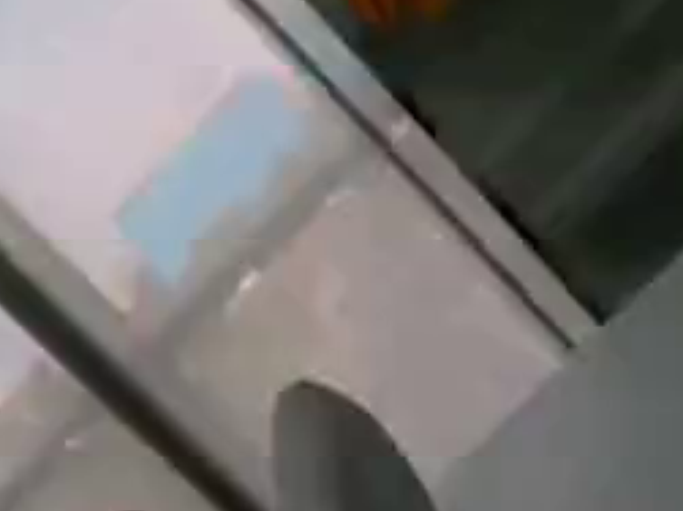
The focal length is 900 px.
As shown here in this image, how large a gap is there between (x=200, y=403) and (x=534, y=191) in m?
0.846

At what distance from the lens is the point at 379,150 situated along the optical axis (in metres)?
1.694

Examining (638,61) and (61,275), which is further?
(61,275)

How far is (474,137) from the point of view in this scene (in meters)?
1.520

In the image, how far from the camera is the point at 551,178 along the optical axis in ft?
4.160

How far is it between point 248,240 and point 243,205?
0.068m

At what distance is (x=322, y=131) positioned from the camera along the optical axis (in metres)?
1.687

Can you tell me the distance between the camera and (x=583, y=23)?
1513mm

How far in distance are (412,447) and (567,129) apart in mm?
745

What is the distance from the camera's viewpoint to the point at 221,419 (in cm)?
179.0

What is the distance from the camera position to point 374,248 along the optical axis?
1735 mm

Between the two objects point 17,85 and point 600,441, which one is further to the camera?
point 17,85

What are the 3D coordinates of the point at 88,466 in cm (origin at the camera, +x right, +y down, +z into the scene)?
(-52.8, 43.8, 180.8)

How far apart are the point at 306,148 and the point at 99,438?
2.380 feet

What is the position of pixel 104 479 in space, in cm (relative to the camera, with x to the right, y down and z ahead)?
(-49.6, 46.8, 181.3)

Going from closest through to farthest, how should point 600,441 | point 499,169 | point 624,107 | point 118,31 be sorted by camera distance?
point 600,441 < point 624,107 < point 499,169 < point 118,31

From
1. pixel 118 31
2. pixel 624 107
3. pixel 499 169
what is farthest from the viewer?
pixel 118 31

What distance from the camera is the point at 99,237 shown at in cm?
172.9

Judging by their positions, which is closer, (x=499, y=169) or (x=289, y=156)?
(x=499, y=169)

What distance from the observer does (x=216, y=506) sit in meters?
1.818

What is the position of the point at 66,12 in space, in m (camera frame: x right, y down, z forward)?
(-0.502, -0.439, 1.658)

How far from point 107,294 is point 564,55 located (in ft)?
3.073

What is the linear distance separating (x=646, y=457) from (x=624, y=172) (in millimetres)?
725
